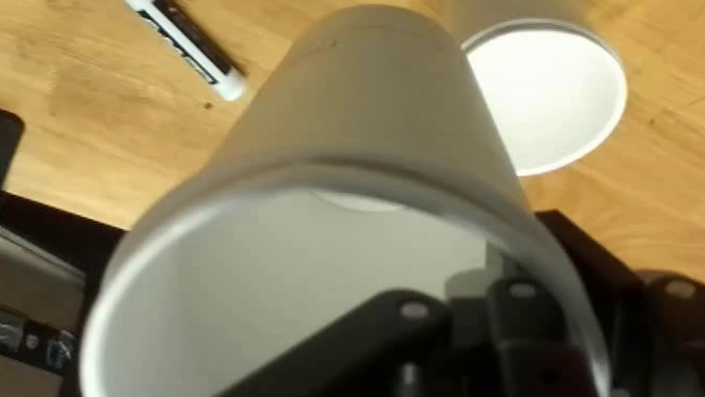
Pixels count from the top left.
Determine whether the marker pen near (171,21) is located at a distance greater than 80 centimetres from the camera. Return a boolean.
False

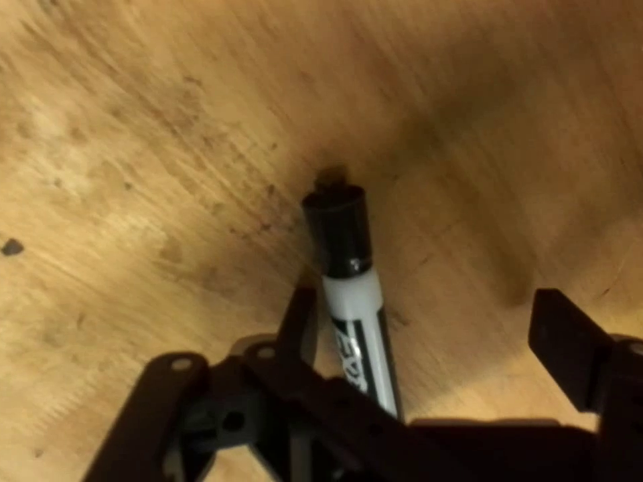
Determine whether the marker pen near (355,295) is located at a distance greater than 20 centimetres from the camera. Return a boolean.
False

